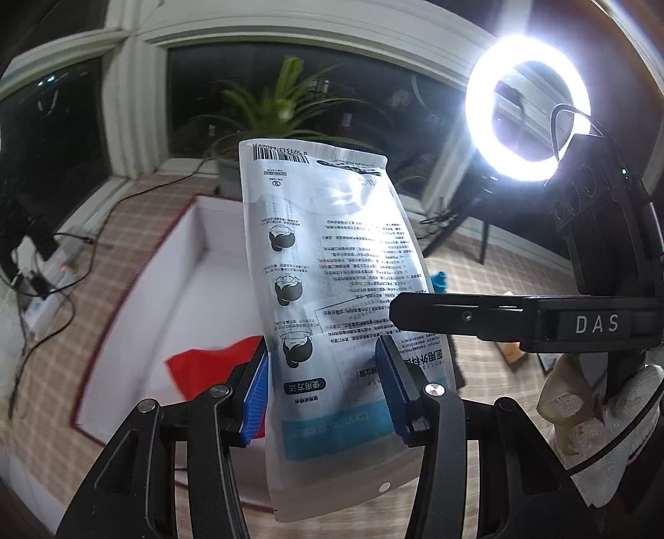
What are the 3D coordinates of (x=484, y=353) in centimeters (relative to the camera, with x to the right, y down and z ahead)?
(24.2, 11.9, 32.6)

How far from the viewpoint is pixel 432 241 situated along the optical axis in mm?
435

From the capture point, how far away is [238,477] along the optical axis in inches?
6.74

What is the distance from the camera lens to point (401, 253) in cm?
13.5

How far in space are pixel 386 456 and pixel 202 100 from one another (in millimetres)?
605

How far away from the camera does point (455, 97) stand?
35.9cm

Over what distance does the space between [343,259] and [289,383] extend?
61 mm

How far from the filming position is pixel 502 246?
0.558m

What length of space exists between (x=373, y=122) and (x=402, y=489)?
0.573 m

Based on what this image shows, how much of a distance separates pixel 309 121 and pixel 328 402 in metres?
0.486

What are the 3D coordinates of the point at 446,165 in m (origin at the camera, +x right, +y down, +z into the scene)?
(0.244, -0.227, 0.449)

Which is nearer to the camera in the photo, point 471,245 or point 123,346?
point 123,346

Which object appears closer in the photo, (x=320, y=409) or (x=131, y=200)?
(x=320, y=409)

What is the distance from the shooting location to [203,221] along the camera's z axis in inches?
12.22

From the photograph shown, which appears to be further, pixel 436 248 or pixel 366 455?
pixel 436 248

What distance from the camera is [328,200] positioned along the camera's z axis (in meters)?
0.130

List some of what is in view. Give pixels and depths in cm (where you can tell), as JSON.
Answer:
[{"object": "ring light", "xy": [527, 108]}, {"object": "open box", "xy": [199, 270], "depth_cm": 32.3}, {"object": "red cloth", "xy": [208, 365], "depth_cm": 19.8}]

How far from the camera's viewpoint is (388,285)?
0.123 m
